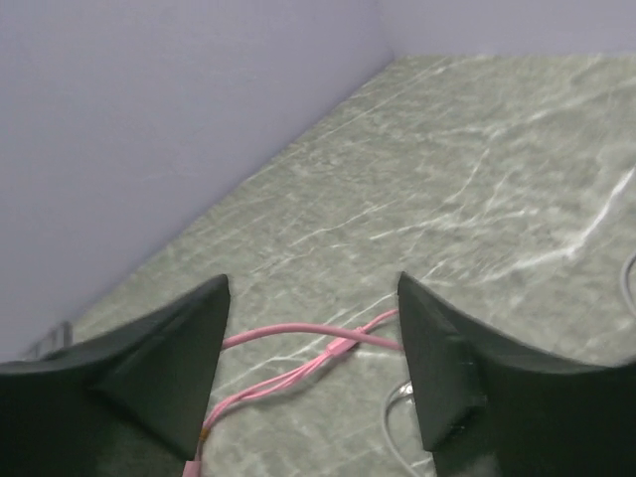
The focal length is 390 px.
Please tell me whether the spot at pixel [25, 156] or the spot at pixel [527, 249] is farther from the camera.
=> The spot at pixel [25, 156]
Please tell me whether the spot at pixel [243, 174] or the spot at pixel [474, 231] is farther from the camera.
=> The spot at pixel [243, 174]
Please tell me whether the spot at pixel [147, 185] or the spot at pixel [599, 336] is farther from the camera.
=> The spot at pixel [147, 185]
